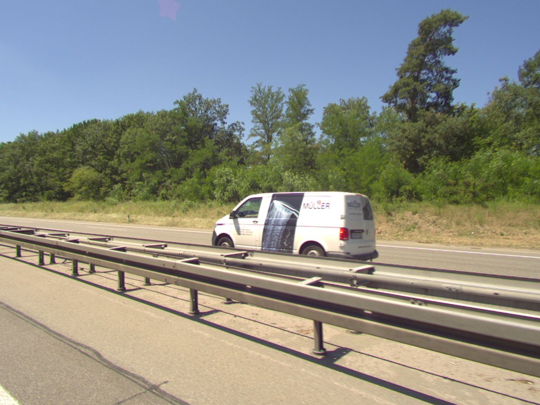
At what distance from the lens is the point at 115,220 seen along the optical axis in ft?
143

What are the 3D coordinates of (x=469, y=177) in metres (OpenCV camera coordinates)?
(12.27, -1.51, 24.07)

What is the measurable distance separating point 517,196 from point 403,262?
2083 centimetres

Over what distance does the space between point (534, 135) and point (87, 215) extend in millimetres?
49691

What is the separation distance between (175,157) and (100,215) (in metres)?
17.0

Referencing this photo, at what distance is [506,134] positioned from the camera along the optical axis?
109 feet

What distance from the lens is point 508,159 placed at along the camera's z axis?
83.6 ft

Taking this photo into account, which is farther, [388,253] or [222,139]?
[222,139]

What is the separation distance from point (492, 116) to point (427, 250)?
31698 mm

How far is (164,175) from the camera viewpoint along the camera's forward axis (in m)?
56.4

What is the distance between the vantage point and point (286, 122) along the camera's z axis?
50908mm

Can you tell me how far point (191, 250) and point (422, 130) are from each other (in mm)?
24311

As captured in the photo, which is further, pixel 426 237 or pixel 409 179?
pixel 409 179

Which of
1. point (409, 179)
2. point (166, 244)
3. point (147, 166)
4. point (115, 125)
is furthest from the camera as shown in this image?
point (115, 125)

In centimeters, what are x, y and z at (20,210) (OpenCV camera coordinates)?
(-4610, 145, 6802)

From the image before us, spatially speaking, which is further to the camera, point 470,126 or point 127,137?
point 127,137

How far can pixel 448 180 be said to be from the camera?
2576cm

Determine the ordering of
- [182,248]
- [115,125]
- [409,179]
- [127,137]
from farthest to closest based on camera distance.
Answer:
[115,125] → [127,137] → [409,179] → [182,248]

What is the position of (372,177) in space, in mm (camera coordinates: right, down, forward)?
(9945, -2412, 37601)

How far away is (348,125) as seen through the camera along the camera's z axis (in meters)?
42.4

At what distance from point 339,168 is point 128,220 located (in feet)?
76.4

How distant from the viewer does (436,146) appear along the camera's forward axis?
30752mm

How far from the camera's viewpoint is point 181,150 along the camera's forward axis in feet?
194
